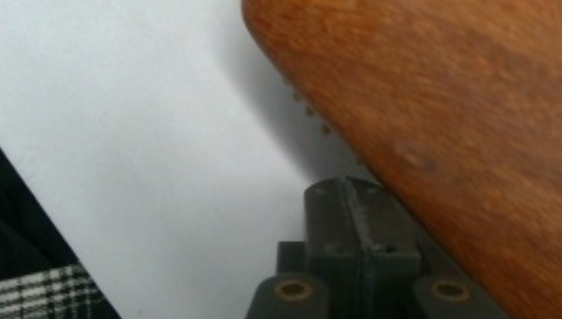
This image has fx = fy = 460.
Work out which of point (x=112, y=275) and the brush at (x=537, y=101) is closer to the camera. -> brush at (x=537, y=101)
Work out which of point (x=231, y=51) and point (x=357, y=202) is closer to the camera. -> point (x=357, y=202)
Work out which of point (x=296, y=311) and point (x=143, y=168) is closer to the camera. -> point (x=296, y=311)
Work out which of point (x=430, y=313) and point (x=277, y=99) is closer to the camera. -> point (x=430, y=313)
how far is point (x=143, y=168) from the brush at (x=537, y=101) in real life
(in millimeters) -> 111
